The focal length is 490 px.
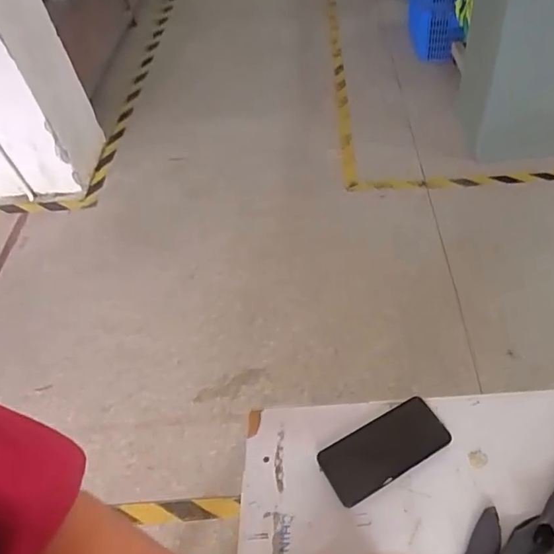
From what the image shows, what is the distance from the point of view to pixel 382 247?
6.795ft

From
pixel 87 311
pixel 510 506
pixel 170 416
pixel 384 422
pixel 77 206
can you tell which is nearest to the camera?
pixel 510 506

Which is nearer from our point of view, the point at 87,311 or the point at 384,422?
the point at 384,422

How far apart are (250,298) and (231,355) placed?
12.17 inches

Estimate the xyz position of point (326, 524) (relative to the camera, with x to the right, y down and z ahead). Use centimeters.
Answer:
(6.0, 29.9, 57.5)

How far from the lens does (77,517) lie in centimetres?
36.7

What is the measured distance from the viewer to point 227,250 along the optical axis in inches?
85.50

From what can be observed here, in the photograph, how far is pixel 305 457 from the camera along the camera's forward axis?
24.78 inches

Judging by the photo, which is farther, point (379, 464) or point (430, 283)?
point (430, 283)

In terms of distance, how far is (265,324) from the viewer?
180.4cm

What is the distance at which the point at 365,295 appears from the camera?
2008mm

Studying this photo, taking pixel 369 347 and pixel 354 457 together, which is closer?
pixel 354 457

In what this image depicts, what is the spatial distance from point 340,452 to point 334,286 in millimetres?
1424

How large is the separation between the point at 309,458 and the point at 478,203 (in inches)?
67.48

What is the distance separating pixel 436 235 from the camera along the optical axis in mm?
2009

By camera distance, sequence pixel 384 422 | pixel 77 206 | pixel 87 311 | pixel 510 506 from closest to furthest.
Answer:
pixel 510 506, pixel 384 422, pixel 87 311, pixel 77 206

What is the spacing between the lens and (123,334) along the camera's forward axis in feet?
5.772

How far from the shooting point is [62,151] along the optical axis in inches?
91.42

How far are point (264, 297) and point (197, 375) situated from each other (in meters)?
0.448

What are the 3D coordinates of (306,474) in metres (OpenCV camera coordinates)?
(0.039, 0.254, 0.617)

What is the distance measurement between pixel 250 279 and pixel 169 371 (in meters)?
0.513

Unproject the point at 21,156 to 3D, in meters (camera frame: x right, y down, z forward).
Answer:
(-1.074, -0.509, 2.322)

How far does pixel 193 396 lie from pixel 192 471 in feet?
0.779
